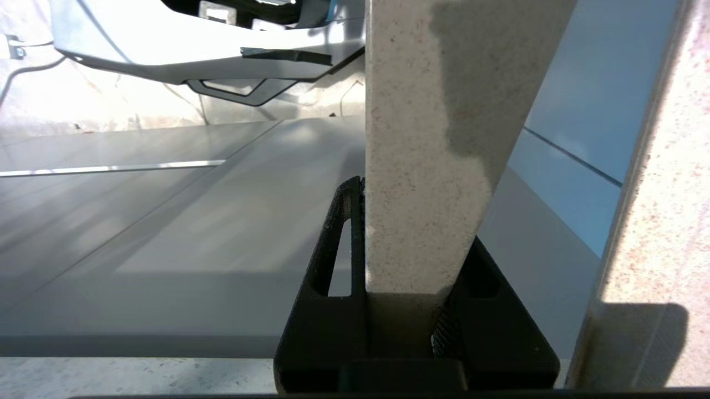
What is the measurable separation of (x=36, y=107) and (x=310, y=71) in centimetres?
80.5

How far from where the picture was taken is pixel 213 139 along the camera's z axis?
27.41 inches

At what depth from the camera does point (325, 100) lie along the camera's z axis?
0.837 m

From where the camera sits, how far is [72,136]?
875 mm

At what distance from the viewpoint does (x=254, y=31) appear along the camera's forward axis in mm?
596

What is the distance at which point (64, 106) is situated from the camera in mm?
906

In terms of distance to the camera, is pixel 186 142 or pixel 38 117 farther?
pixel 38 117

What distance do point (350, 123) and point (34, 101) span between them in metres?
0.834

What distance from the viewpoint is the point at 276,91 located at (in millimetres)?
719

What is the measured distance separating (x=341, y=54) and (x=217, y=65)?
9.05 inches

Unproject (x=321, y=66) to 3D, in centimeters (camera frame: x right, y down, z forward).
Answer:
(-5.8, -22.7, 60.4)

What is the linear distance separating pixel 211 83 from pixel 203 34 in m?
0.099

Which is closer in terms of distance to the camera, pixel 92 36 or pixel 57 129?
pixel 92 36

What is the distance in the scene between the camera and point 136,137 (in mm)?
790

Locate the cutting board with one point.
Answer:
(432, 139)

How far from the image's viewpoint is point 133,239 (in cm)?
31.5

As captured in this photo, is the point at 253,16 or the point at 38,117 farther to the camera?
the point at 38,117

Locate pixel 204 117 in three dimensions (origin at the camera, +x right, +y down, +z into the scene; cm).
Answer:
(-37.6, -20.6, 88.5)
